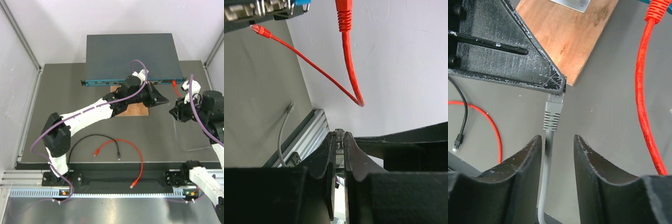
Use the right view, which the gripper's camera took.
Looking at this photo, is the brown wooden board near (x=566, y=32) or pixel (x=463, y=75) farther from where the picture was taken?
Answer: the brown wooden board near (x=566, y=32)
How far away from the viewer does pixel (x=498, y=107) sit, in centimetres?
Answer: about 43.2 cm
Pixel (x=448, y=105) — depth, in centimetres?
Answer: about 44.8 cm
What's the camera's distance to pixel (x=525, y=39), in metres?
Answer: about 0.126 m
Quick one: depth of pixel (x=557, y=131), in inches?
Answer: about 16.0 in
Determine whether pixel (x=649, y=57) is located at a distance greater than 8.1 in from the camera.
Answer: yes
